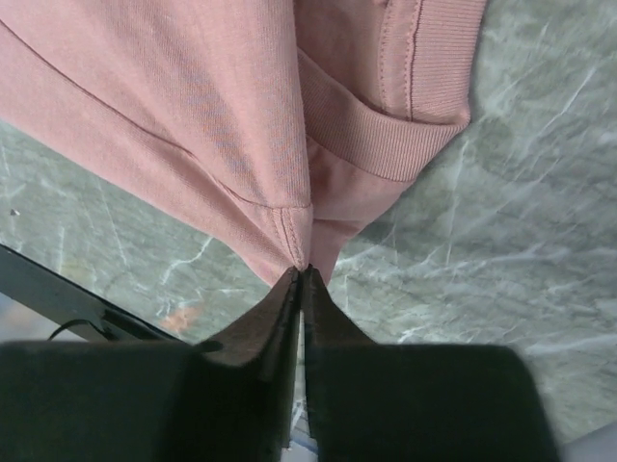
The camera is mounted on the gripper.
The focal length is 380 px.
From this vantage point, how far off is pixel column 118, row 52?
about 14.7cm

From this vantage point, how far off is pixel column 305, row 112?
about 14.0cm

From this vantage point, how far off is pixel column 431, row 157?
about 13.1cm

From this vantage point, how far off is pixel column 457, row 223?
about 15.2cm

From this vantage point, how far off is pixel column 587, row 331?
about 15.8cm

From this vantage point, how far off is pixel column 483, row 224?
about 14.7cm

